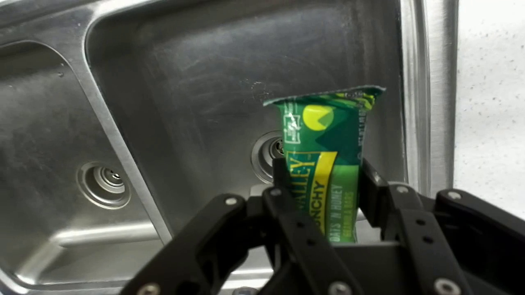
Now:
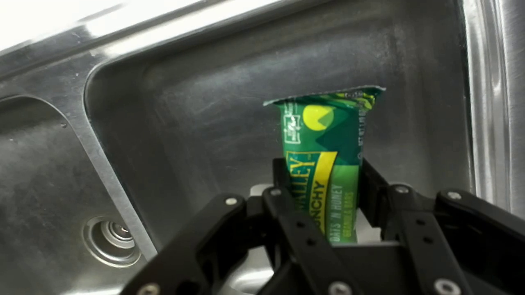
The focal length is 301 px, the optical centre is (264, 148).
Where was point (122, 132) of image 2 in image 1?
[116, 80]
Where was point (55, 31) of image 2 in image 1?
out of view
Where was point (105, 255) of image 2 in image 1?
[97, 197]
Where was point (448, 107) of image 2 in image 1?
[390, 71]
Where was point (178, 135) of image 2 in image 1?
[166, 88]
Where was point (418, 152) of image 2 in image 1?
[373, 113]
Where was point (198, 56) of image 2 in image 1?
[186, 16]
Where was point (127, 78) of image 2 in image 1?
[121, 32]
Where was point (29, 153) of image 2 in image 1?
[27, 99]
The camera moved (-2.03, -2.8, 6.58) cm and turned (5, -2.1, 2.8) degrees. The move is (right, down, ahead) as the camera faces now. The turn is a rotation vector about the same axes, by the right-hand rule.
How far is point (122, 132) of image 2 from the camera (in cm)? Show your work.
Match in image 1: (116, 80)
Lens distortion: small
Without the rotation = (116, 80) rotated by (-5, 2.1, -2.8) degrees = (129, 115)
Disparity in y = 115 − 132 = -17 px
Pixels from centre = 115 − 148 = -33 px
Depth = (focal length × move down − pixels from centre × move ahead) / disparity = (301 × (-2.8) − (-33) × 6.58) / (-17) = (-842.8 − (-217.14)) / (-17) = -625.66 / (-17) = 36.8 cm
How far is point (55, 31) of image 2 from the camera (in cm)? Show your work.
Match in image 1: out of view, so can't triangulate
Depth by eye ≈ 28.9 cm
